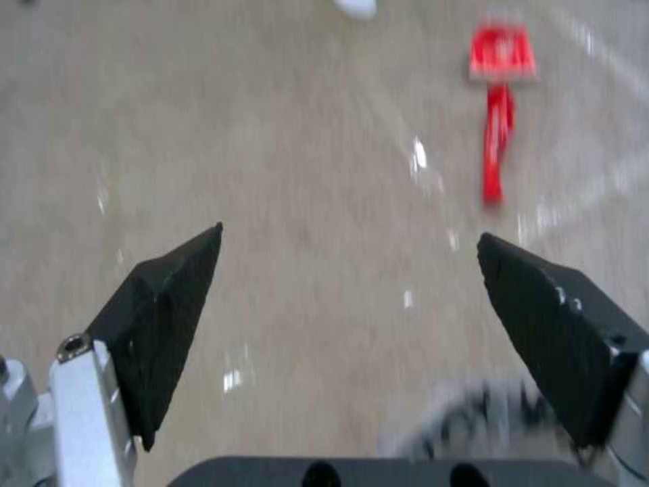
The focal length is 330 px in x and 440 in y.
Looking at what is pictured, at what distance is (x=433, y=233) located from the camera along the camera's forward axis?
23.73 inches

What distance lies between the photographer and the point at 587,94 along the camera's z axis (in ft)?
2.435

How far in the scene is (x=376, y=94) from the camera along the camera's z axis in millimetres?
762

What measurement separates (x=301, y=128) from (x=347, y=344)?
0.382 metres

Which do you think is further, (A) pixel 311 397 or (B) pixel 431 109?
(B) pixel 431 109

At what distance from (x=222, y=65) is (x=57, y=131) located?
393 millimetres

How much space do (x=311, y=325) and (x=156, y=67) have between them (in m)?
0.668

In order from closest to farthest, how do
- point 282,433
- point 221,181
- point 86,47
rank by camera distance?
point 282,433 → point 221,181 → point 86,47

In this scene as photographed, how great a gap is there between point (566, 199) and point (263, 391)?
61.6cm

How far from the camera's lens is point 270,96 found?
0.775 m

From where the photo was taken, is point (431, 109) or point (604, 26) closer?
point (431, 109)

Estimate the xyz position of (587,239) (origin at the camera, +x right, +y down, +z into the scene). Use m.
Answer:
(0.478, -0.005, 0.592)

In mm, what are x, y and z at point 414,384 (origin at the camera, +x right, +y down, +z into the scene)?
(135, 159, 495)

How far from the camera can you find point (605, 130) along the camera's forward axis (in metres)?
0.695

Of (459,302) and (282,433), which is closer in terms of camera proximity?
(282,433)

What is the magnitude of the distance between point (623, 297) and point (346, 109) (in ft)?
1.874

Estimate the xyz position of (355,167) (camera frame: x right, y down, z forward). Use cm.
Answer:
(6.4, -11.5, 67.2)

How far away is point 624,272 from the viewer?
1.847ft

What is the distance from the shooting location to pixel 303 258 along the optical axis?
590 millimetres

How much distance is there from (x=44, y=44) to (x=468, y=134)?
1.117 m

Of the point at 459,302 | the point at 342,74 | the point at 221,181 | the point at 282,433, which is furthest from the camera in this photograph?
the point at 342,74

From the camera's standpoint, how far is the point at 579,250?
22.97 inches

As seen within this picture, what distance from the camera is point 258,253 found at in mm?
598
